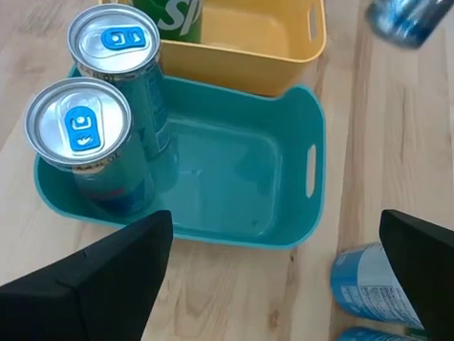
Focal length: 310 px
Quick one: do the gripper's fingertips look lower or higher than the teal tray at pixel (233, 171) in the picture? lower
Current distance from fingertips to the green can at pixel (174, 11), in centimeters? 22.3 cm
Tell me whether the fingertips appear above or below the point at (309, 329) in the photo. above
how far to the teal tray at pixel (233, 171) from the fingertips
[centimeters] 21.3 cm
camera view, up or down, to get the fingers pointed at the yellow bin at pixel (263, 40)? up
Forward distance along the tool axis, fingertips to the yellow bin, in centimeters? 32.3 cm
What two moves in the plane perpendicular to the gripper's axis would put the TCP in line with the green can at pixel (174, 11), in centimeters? left 7.5 cm / up 9.3 cm
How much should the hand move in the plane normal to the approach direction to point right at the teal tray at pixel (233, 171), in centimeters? left 3.0 cm / down 5.4 cm
